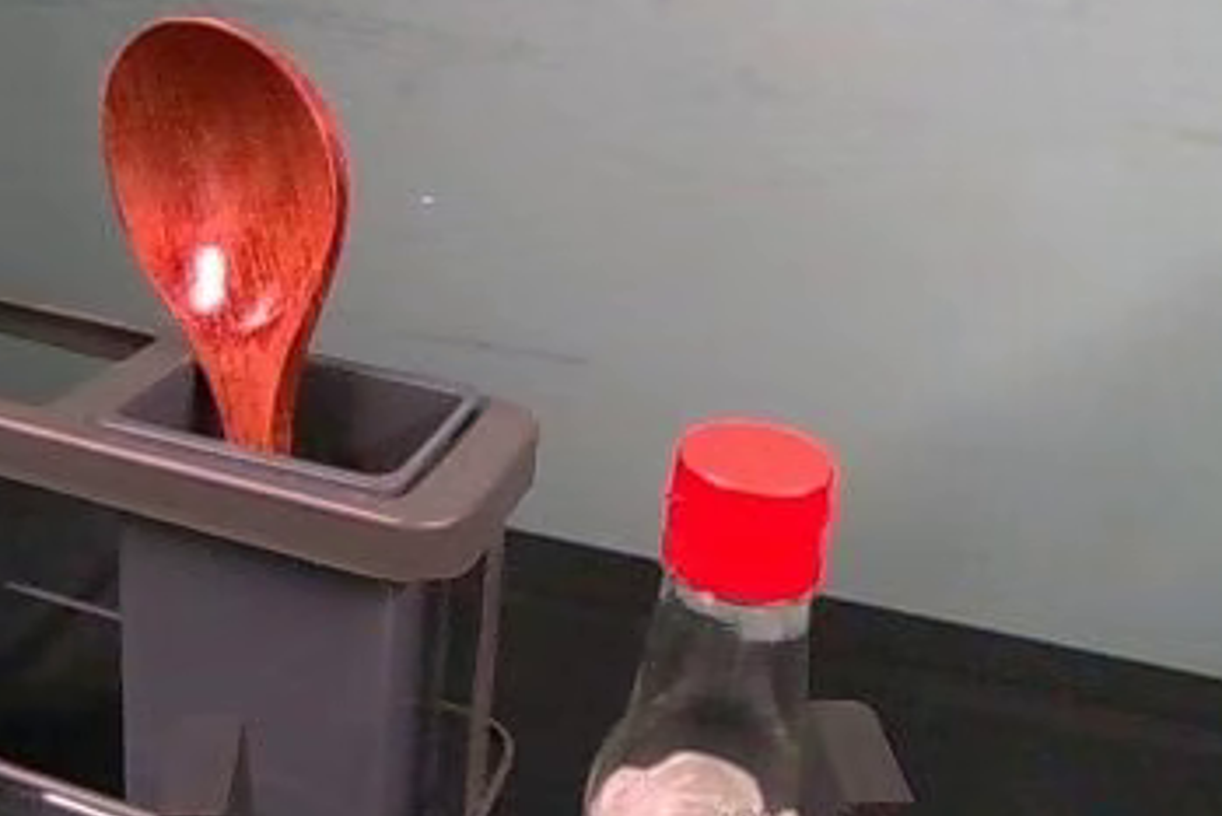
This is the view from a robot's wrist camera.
Q1. Would the red cap seen at [758, 485] make it through a 50 millimetres-wide passage? Return a boolean.
A1. true

Q2. How far is the red cap seen at [758, 485] from me, looking through this camera? Give it in millimetres. A rough figure will do. Don't use digits.
A2. two hundred thirty-six millimetres

